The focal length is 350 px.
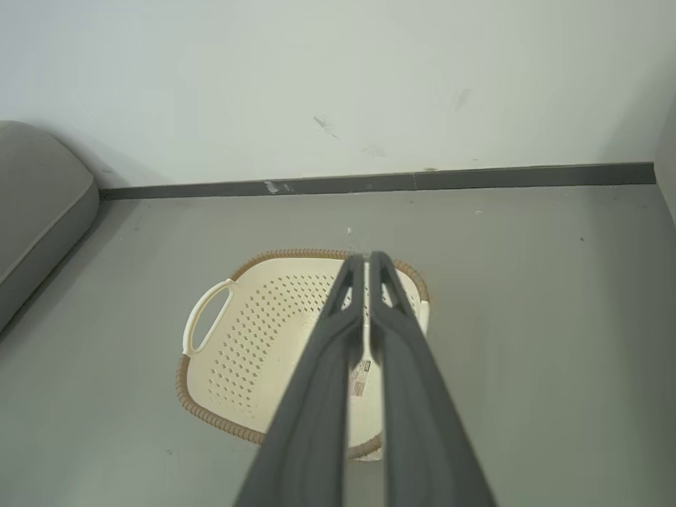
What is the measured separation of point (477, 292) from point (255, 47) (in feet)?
1.715

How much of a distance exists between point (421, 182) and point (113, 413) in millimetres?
691

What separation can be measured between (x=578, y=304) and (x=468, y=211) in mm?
241

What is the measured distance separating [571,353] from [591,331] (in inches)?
1.66

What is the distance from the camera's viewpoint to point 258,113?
66.6 centimetres

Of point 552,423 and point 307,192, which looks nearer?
point 552,423

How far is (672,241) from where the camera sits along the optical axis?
477 mm

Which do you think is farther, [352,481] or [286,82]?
[286,82]

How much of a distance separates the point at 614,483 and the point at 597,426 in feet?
0.189

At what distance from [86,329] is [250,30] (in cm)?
67.6

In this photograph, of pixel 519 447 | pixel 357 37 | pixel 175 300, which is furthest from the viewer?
pixel 175 300

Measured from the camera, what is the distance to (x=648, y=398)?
1.240 feet

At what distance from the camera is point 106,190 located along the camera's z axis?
1.071 meters

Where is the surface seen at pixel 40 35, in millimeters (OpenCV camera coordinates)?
(-578, -424, 656)

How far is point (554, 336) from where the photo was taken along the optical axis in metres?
0.455

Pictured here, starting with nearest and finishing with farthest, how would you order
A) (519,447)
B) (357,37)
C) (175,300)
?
1. (519,447)
2. (357,37)
3. (175,300)

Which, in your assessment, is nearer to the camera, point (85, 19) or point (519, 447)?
point (519, 447)

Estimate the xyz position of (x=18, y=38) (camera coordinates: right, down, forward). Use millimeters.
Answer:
(-641, -431, 675)

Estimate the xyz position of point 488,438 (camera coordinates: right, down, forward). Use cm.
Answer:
(18.0, 22.0, 40.8)

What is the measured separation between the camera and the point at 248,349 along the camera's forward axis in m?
0.521

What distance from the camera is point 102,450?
0.553 meters

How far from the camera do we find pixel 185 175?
0.897m

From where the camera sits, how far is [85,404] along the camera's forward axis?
0.620 m
